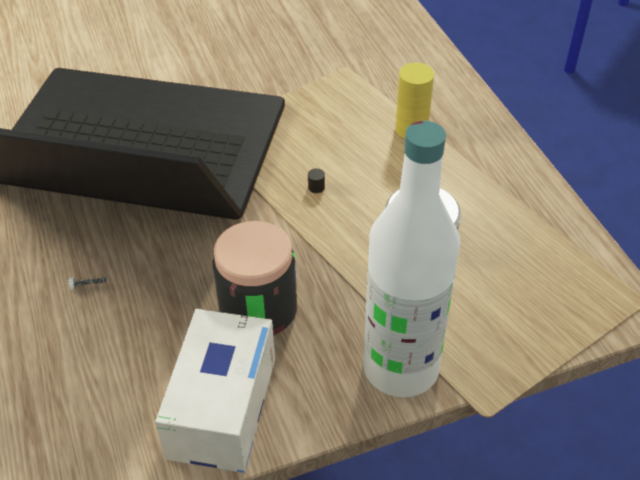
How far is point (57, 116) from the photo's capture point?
112.1 centimetres

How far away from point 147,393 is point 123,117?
16.23 inches

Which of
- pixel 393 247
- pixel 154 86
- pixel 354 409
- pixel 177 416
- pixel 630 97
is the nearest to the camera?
pixel 393 247

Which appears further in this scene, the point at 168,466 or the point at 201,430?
the point at 168,466

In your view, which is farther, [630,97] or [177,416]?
[630,97]

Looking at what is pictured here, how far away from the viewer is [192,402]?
0.77 meters

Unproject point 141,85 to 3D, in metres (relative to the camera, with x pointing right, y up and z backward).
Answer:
(-0.237, 0.205, -1.163)

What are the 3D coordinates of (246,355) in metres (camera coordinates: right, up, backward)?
(-0.068, -0.106, -0.804)

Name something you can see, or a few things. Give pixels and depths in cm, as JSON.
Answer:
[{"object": "cap", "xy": [316, 180], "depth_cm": 102.3}, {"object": "jar", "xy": [256, 273], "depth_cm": 82.9}]

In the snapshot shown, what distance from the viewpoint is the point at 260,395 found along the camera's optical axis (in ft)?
2.71

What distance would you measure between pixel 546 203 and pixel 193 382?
0.48 meters

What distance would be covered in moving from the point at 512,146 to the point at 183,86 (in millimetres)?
436

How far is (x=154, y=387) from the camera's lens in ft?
2.82

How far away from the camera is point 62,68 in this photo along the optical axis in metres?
1.19

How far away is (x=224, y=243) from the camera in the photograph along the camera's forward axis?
0.85 m

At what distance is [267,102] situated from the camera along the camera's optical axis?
1137mm

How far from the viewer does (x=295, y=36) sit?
1.26 m

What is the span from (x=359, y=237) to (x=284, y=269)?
17.0 cm
